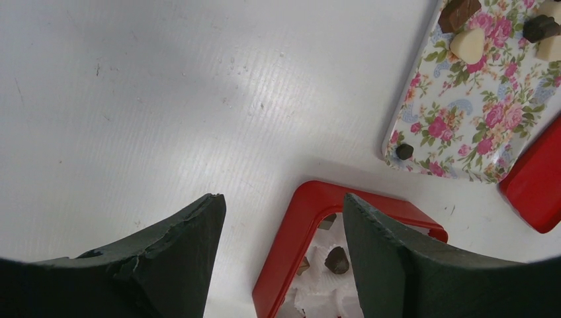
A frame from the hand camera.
**Say the tray seen at (x=470, y=109) is blown leftward. Does it drift toward the middle or the edge of the image?**
the middle

**Should a rope on the tray seen at (x=470, y=109) be pulled leftwards to centre it in the frame?**
yes

